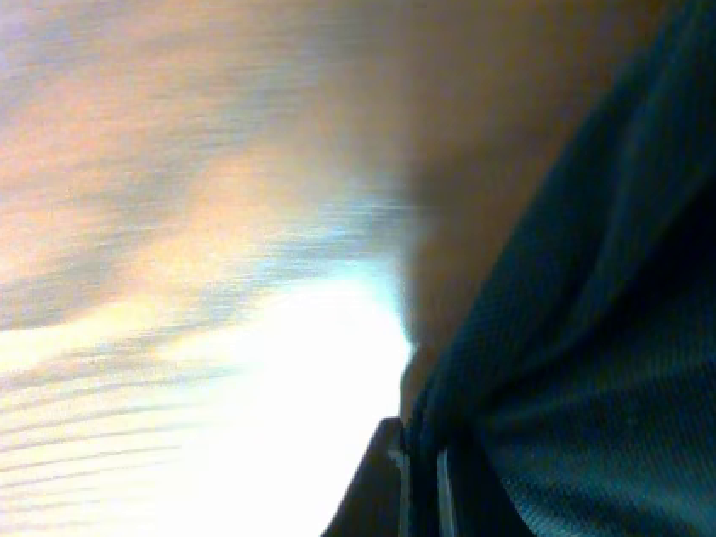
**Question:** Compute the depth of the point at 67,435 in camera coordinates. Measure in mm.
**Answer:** approximately 137 millimetres

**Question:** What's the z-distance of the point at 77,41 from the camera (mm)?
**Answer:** approximately 93 millimetres

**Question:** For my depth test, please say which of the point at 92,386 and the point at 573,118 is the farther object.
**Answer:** the point at 92,386

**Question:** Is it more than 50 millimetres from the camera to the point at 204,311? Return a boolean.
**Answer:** true

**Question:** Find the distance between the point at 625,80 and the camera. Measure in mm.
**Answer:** approximately 69 millimetres

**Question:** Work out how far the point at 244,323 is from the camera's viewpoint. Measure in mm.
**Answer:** approximately 105 millimetres

